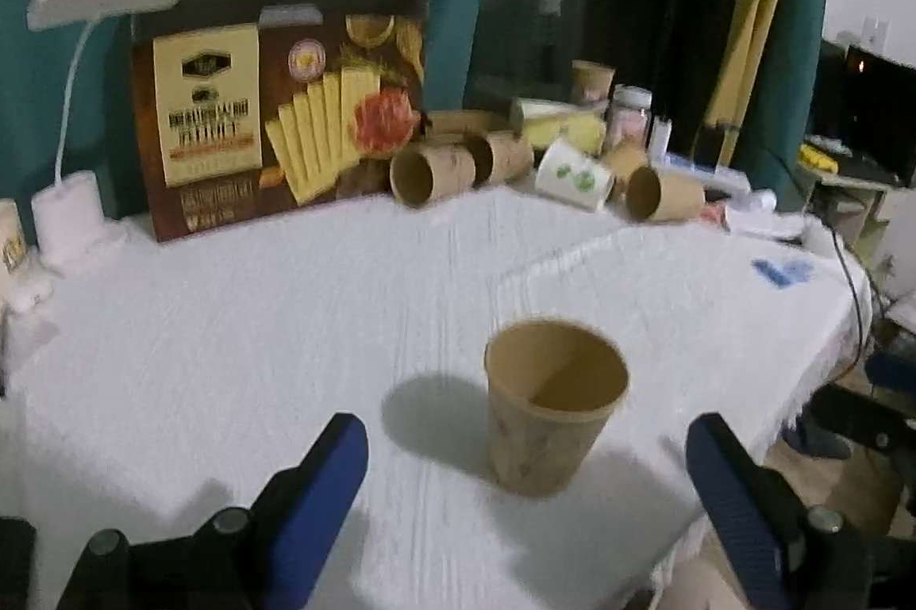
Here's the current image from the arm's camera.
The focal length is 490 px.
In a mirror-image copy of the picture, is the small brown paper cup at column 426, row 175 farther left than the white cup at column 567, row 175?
No.

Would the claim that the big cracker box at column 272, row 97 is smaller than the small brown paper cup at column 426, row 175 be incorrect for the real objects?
Yes.

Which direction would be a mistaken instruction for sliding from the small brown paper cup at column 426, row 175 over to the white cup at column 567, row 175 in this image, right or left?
Left.

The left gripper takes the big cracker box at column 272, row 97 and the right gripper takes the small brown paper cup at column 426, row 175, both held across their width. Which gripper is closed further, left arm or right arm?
Right arm.

